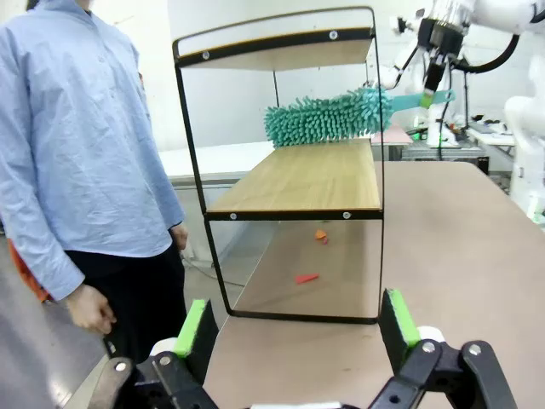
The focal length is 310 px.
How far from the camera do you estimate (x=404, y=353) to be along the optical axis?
9.9cm

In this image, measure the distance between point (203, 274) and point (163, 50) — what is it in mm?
1507

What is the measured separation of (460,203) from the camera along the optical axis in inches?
25.73

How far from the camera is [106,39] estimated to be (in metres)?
0.51

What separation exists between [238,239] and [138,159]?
73.25 inches

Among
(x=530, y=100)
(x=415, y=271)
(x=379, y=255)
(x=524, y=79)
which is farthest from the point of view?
(x=524, y=79)

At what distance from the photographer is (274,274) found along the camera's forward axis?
19.88 inches

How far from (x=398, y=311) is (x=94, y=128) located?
546 mm

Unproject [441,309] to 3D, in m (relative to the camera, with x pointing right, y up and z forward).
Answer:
(0.220, -0.121, 0.365)

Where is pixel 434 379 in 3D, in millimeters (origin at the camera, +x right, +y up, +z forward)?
(54, -55, 87)

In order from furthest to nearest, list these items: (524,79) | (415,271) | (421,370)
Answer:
(524,79) → (415,271) → (421,370)

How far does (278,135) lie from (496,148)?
67.22 inches

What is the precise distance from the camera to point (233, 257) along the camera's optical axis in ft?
7.21

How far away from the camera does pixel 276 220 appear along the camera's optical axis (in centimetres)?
34.4

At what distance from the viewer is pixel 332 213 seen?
320mm

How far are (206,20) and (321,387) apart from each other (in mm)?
2439

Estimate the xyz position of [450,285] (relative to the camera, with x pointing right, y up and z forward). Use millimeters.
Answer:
(258, -98, 405)

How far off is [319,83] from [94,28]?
2.98m

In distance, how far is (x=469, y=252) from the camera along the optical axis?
47.0 cm

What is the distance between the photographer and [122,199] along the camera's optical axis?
1.714ft

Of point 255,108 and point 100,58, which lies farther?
point 255,108

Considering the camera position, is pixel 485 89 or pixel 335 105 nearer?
pixel 335 105

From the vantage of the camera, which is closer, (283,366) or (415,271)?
(283,366)
